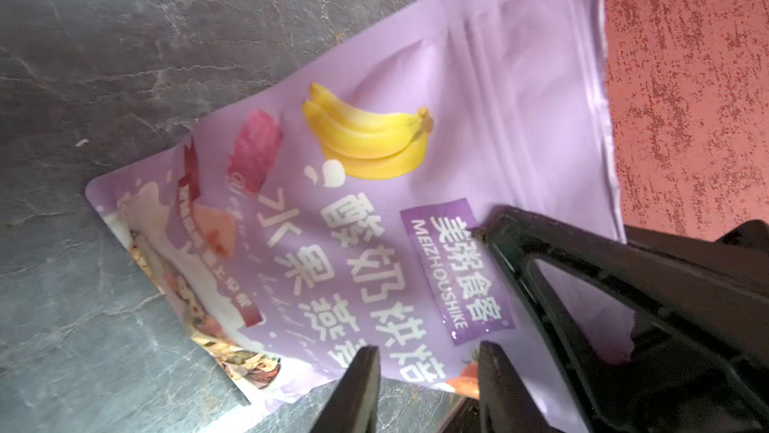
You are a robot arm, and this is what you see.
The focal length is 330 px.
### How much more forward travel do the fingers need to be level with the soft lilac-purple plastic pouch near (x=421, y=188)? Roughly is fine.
About 3 centimetres along the axis.

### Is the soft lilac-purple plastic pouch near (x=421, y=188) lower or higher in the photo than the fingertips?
The soft lilac-purple plastic pouch near (x=421, y=188) is higher in the photo.

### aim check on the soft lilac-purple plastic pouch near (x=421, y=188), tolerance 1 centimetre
no

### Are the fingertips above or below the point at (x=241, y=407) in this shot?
In the shot, the fingertips are above the point at (x=241, y=407).

